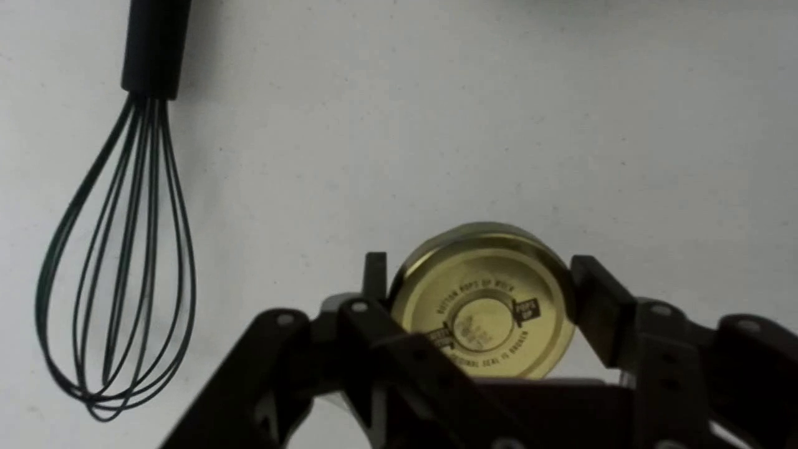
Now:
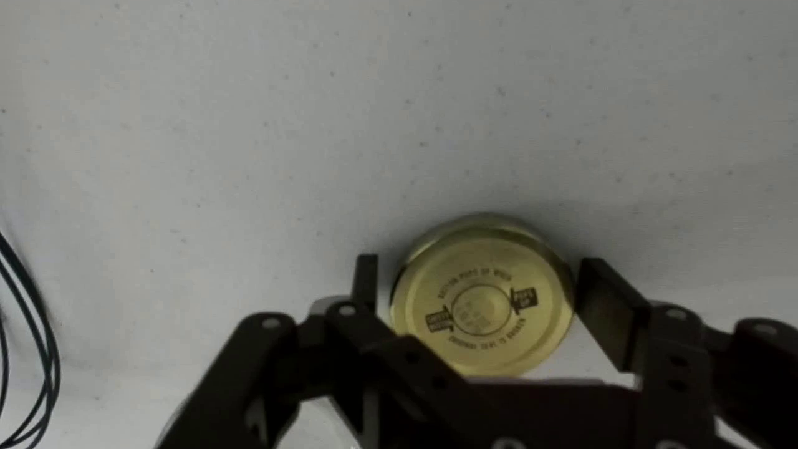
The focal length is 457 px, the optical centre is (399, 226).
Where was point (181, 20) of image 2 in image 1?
[361, 120]
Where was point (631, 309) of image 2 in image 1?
on the gripper
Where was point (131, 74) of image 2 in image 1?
[316, 144]
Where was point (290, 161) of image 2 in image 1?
[403, 224]
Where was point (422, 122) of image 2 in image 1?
[500, 216]
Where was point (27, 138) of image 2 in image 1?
[227, 170]
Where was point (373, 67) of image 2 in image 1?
[476, 174]
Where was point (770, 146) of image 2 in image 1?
[734, 283]
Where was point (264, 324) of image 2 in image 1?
on the gripper
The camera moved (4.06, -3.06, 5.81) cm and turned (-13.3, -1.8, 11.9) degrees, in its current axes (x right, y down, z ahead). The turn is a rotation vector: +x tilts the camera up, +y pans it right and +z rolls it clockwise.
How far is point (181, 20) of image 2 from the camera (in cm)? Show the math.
In image 1: (361, 120)
Lens distortion: small
Corrected for the turn = (361, 120) rotated by (13.3, 1.8, -11.9) degrees = (338, 11)
Disparity in x = 338 - 181 = 157 px
Pixels from centre = 338 - 399 = -61 px
Depth = (focal length * move right - pixels from centre * move ahead) / disparity = (457 * 4.06 - (-61) * 5.81) / 157 = (1855.42 - (-354.41)) / 157 = 2209.83 / 157 = 14.1 cm
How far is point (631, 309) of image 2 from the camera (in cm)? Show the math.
In image 1: it moves with the camera, so can't triangulate
Depth by eye ~ 12.8 cm
